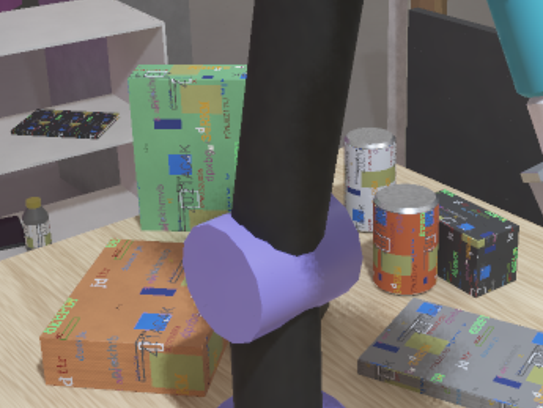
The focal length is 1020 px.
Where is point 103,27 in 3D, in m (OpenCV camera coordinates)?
(-0.334, -0.350, 2.034)

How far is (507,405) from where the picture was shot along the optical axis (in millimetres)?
950

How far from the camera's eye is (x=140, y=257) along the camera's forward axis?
1.15 metres

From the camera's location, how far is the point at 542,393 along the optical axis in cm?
96.2

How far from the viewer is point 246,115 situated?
29.41 inches

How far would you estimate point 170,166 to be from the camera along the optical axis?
50.90 inches

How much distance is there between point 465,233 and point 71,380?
0.45 metres

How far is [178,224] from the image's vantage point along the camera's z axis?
1.33 meters

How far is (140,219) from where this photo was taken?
1.33m

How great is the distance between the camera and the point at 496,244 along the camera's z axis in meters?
1.14

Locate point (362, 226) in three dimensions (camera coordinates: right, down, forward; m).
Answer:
(0.116, 0.028, 1.300)

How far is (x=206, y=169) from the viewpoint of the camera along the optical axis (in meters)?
1.29

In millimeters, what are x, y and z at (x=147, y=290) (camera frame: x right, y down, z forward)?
(-129, 90, 1086)
